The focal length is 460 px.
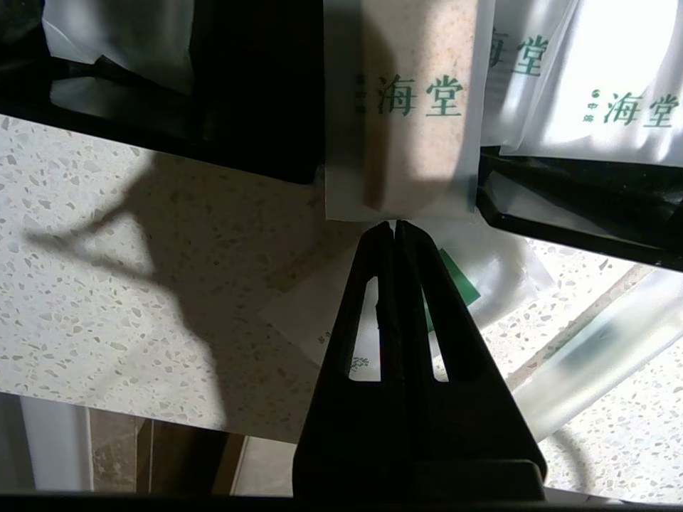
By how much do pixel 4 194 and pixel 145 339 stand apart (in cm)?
7.7

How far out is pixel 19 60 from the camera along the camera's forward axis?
112 mm

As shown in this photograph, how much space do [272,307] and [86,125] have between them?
3.94 inches

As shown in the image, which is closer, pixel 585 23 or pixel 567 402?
pixel 585 23

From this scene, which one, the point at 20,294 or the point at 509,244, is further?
the point at 20,294

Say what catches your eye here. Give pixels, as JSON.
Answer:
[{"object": "frosted packet", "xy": [398, 107]}]

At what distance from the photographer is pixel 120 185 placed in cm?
16.9

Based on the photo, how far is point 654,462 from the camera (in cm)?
23.5

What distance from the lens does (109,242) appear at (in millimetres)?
181

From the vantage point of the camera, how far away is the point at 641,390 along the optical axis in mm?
209

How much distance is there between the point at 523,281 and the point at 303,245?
8.6 cm

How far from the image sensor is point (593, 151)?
13.3cm

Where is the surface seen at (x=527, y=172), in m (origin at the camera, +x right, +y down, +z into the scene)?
(0.057, -0.025, 0.140)

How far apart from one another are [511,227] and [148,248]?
0.446 feet

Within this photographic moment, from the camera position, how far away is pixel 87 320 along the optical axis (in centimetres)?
20.1

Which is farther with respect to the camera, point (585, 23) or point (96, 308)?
point (96, 308)

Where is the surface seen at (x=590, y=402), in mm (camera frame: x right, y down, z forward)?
(112, 65, 203)

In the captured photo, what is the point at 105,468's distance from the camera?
67.7cm
